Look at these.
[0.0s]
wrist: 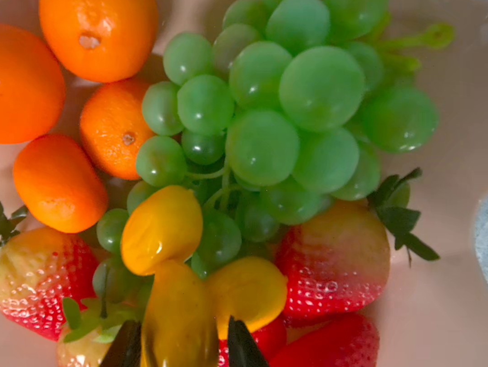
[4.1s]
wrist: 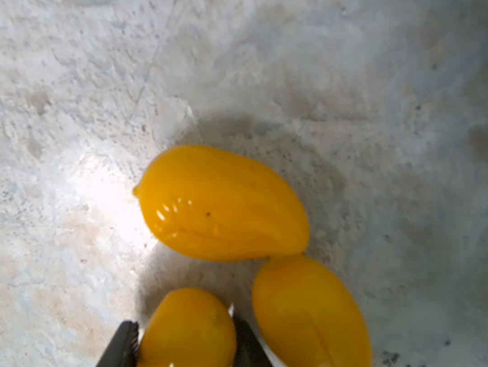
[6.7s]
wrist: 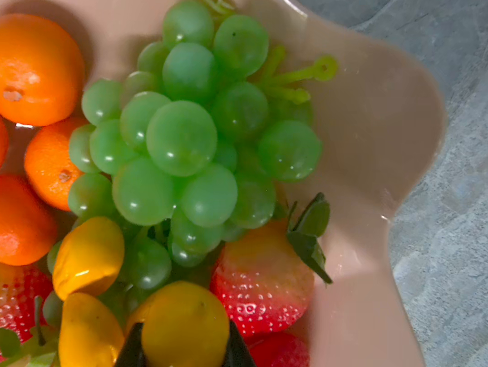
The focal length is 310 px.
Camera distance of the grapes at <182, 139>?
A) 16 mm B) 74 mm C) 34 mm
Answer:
B
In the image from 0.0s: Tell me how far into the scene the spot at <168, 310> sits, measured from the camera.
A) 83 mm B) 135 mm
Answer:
A
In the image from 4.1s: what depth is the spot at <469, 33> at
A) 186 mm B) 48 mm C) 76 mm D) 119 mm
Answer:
C
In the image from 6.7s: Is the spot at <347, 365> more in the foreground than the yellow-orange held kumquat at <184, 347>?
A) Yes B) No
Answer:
B
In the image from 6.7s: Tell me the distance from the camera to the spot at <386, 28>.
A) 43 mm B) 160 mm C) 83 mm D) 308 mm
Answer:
B
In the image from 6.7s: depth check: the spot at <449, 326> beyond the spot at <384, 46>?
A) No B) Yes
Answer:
B
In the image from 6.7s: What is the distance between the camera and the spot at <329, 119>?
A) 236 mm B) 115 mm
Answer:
B
